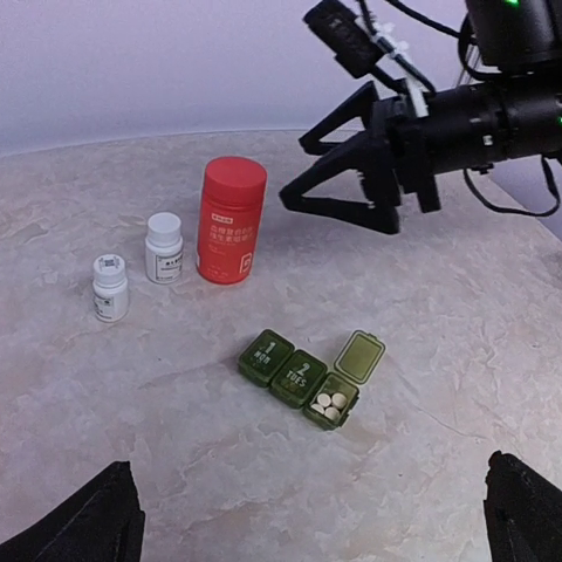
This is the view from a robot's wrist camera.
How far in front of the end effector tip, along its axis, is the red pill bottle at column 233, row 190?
9.8 inches

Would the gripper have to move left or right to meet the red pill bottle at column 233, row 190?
Left

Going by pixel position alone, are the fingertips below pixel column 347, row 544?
No

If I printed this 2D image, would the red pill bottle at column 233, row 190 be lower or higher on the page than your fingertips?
Higher

